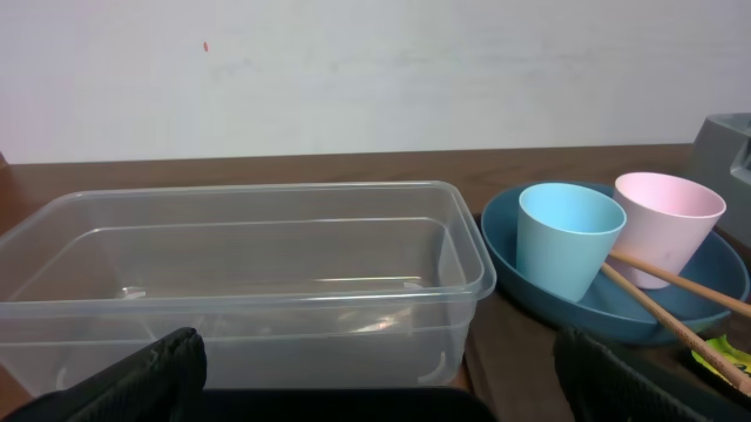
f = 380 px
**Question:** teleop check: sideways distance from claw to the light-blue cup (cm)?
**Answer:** right: 16.5

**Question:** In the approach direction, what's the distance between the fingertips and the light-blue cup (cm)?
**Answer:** 21.8

